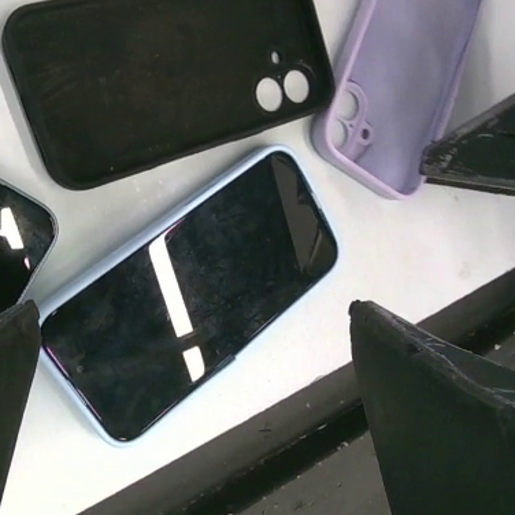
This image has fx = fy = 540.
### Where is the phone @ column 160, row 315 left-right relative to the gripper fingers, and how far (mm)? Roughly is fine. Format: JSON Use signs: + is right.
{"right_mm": -14}

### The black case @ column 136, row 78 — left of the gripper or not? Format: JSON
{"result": true}

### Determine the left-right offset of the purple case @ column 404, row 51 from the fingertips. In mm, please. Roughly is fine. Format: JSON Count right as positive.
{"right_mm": 122}

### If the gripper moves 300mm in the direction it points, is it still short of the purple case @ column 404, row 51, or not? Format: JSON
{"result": false}

